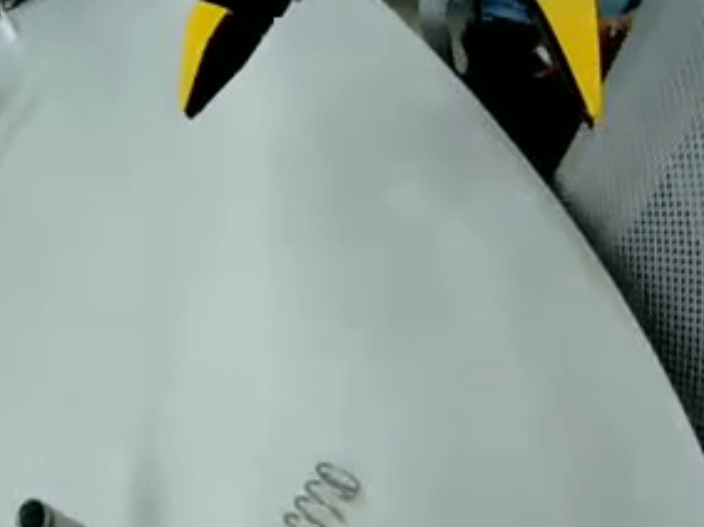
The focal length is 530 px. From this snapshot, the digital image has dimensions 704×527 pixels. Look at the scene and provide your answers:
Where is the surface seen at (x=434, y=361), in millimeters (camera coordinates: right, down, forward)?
(30, 35, 189)

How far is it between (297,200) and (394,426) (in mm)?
135

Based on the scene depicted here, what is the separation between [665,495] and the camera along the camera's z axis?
0.464ft

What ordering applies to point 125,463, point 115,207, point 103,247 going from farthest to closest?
1. point 115,207
2. point 103,247
3. point 125,463

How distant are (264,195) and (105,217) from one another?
0.327ft

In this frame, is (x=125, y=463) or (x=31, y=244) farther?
(x=31, y=244)

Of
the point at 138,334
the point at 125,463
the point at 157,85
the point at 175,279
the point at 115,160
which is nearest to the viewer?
the point at 125,463

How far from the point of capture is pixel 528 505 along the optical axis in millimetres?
147

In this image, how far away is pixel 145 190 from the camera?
300 millimetres

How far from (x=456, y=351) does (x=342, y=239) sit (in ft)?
0.258

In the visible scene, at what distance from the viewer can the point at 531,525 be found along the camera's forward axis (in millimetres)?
142

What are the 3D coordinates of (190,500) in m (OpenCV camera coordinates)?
(-0.055, 0.081, 0.161)

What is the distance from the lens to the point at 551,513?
144mm

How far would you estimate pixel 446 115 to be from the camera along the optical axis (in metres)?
0.309

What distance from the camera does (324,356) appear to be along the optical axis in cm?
19.7

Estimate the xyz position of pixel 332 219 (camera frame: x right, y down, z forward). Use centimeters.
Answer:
(-0.9, -2.1, 25.2)

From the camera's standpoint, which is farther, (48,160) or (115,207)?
(48,160)

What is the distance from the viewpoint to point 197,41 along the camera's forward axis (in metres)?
0.197

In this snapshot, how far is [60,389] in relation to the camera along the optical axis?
8.02 inches

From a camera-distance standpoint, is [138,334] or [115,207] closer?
[138,334]

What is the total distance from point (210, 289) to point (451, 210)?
0.118m

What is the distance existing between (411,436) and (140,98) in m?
0.368

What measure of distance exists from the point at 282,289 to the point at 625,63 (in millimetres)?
187
